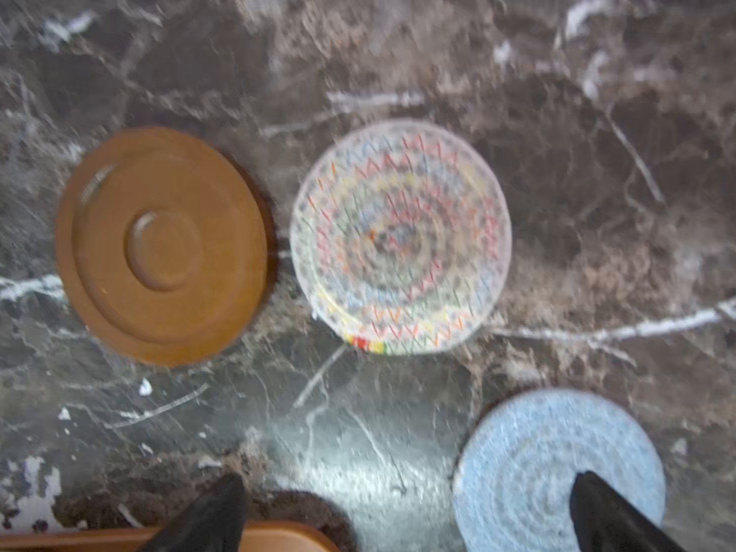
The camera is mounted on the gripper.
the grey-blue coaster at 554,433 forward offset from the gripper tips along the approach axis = 5.9 centimetres
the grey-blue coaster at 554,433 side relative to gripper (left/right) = right
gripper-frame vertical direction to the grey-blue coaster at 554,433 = down
